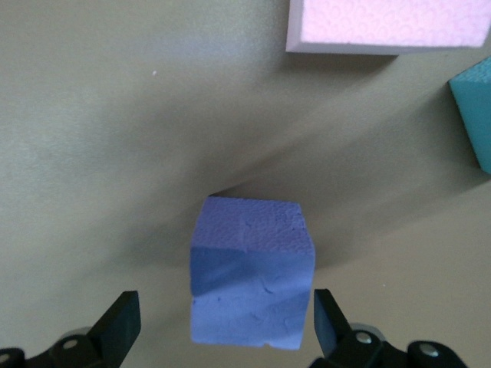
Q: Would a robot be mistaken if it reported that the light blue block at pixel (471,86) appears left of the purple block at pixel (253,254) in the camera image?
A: Yes
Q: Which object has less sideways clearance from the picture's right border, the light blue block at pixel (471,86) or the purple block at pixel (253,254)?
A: The light blue block
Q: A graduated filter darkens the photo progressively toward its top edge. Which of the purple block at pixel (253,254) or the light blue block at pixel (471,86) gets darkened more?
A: The light blue block
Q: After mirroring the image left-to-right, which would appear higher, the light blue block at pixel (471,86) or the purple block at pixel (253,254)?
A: The light blue block
